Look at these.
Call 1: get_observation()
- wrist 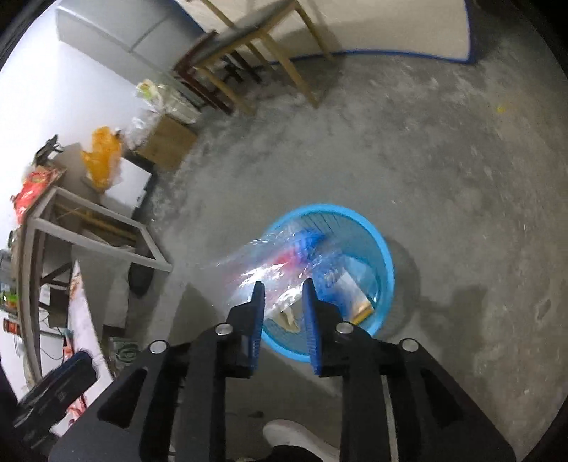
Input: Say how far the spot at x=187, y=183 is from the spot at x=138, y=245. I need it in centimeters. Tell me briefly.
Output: 56.0 centimetres
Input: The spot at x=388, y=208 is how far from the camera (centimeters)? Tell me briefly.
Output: The camera is 50.4 centimetres from the spot at x=388, y=208.
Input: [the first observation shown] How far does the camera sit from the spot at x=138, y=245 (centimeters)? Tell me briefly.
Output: About 120.5 centimetres from the camera.
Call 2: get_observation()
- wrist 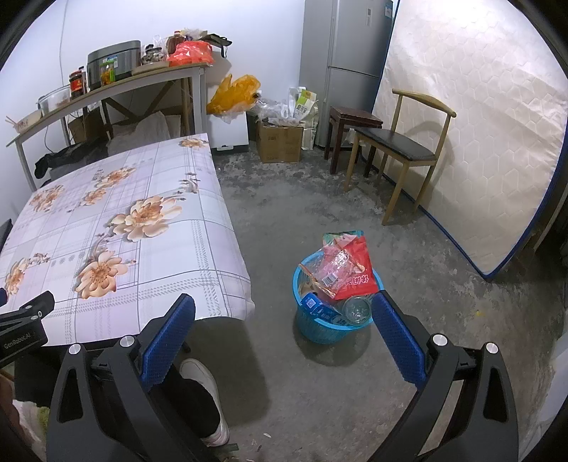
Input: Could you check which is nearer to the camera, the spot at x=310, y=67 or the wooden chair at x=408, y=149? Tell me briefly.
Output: Looks like the wooden chair at x=408, y=149.
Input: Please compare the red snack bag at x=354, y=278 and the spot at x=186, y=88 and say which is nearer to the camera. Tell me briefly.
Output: It looks like the red snack bag at x=354, y=278 is nearer.
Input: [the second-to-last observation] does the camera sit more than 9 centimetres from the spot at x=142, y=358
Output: Nope
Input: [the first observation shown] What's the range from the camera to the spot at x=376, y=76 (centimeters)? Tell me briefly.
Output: Estimated at 64.0 centimetres.
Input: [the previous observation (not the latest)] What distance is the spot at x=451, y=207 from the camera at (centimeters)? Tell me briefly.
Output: Its depth is about 41.3 centimetres.
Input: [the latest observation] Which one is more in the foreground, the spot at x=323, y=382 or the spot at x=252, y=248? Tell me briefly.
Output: The closer one is the spot at x=323, y=382.
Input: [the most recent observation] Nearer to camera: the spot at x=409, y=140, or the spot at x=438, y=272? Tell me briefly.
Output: Closer: the spot at x=438, y=272
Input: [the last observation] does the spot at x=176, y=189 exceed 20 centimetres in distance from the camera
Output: Yep
